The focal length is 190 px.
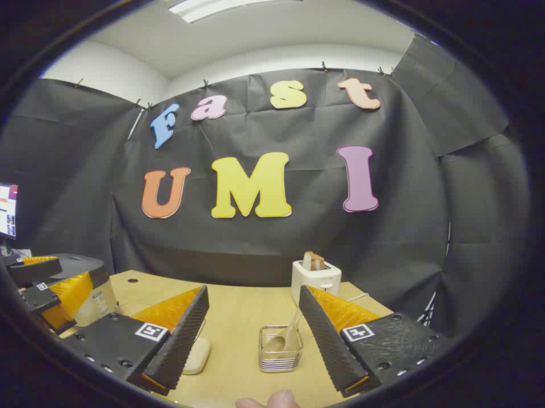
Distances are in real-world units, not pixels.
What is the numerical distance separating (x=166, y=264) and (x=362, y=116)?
1.312 metres

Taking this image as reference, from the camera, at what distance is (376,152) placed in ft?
2.316

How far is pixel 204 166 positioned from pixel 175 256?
0.544 m

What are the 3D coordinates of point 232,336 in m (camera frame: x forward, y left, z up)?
(0.351, 0.092, -0.381)

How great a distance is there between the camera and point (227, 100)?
940mm

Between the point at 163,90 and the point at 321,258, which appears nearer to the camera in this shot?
the point at 321,258

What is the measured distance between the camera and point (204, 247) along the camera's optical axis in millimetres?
798

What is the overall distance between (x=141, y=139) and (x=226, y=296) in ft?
4.229

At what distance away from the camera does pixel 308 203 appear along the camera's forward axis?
0.748m

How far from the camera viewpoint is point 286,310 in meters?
0.516

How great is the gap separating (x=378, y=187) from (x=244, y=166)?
0.593 meters

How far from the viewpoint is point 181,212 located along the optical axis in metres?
0.862

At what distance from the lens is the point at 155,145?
100.0 cm

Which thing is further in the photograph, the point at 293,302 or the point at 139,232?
the point at 139,232

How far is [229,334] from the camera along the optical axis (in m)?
0.362

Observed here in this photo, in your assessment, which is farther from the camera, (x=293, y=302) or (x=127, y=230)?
(x=127, y=230)

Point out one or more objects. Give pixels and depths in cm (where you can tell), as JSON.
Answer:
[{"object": "wooden spoon", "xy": [290, 331]}, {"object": "wire chopstick holder", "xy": [280, 357]}, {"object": "white toaster", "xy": [315, 280], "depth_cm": 47.7}, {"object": "cooker", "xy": [93, 297]}]

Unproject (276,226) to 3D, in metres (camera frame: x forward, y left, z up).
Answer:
(0.757, -0.016, -0.102)
